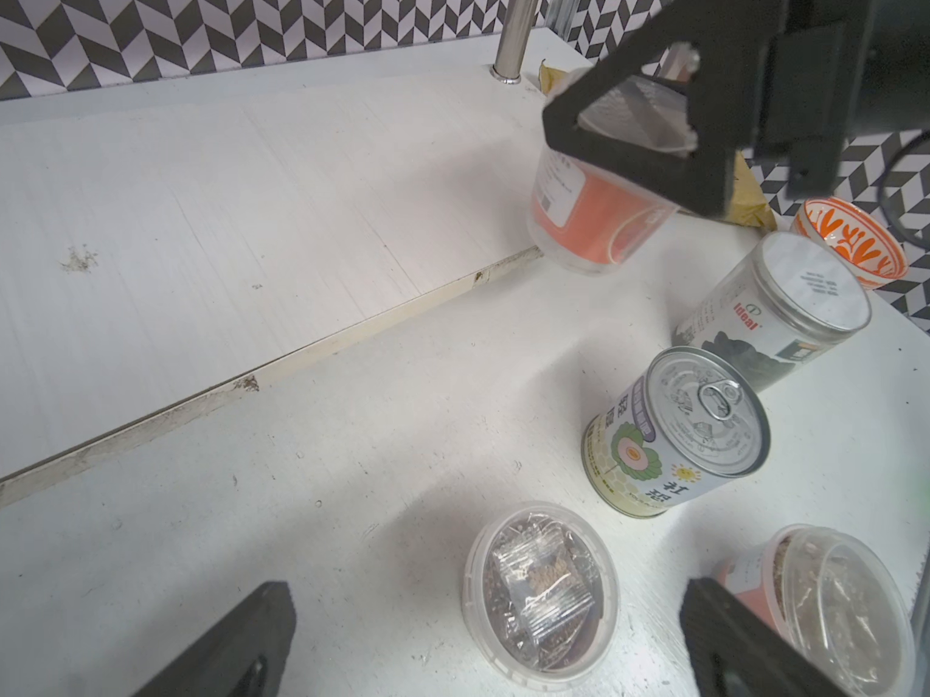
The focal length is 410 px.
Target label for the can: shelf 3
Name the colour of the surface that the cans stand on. The surface is white.
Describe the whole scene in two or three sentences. Several cans and clear plastic tubs stand on a worn white surface, with a patterned bowl near the right edge. A black gripper reaches in from the upper right around a tub with an orange label. Behind the surface is a black, white and grey geometric pattern.
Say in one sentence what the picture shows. The picture shows a black gripper at a plastic tub on a white surface, with cans and other containers nearby.
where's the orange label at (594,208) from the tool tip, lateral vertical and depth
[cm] right 6.4 centimeters, up 5.8 centimeters and forward 15.2 centimeters
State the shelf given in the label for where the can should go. Shelf 3
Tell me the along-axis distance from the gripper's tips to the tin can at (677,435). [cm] 11.0 centimeters
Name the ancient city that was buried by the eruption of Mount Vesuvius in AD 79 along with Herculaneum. Pompeii
